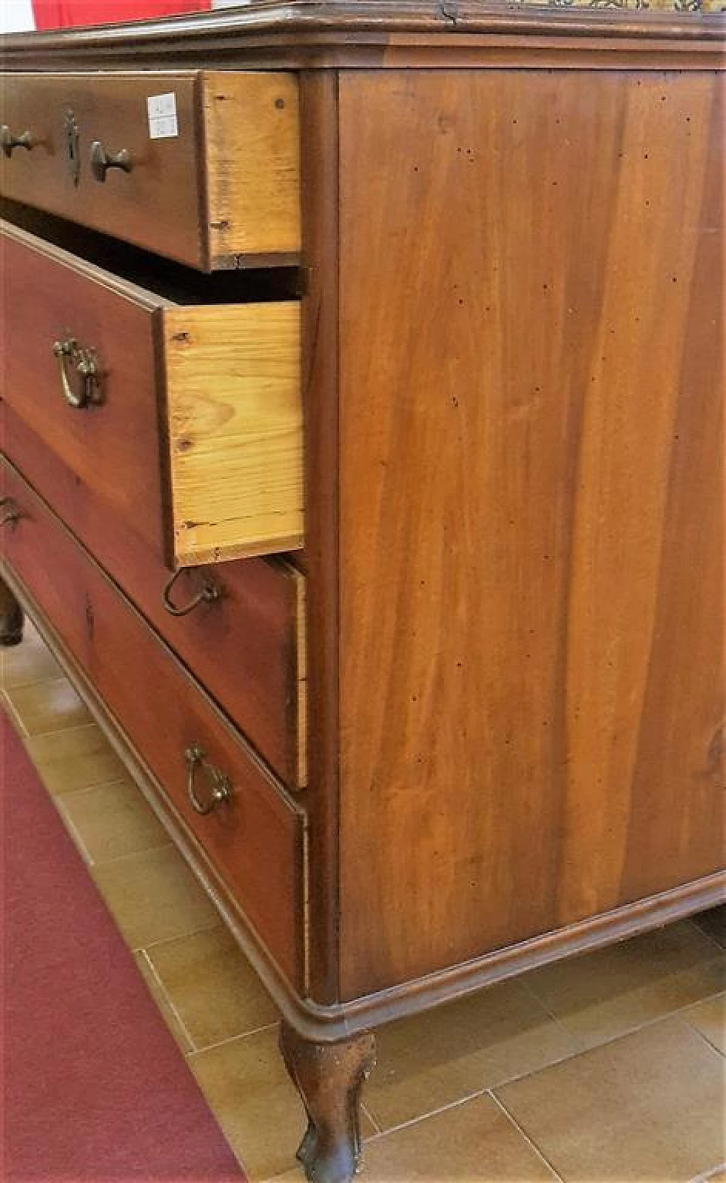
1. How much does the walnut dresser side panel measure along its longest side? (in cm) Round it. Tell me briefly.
Maybe 74 cm.
